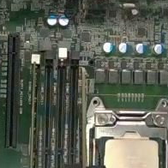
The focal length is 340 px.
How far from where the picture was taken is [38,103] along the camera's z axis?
275 millimetres

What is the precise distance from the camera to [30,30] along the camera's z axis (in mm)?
274

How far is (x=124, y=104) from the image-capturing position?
283mm

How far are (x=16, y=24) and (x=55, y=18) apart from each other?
3.3cm

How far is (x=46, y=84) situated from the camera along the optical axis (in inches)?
10.80

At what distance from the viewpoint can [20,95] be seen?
275mm

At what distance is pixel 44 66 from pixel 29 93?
25 millimetres

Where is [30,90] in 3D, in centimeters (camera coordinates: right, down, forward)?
(-4.4, 0.5, 27.5)

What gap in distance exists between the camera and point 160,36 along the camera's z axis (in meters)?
0.28

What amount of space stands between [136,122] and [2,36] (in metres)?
0.13

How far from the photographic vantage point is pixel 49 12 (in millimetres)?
274

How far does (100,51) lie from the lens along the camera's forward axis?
0.28 m

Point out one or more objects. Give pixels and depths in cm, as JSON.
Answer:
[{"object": "processor", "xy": [132, 164], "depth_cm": 27.8}]

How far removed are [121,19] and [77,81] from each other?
6.3 cm

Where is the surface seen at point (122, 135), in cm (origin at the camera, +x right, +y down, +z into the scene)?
(3.1, 4.0, 27.7)
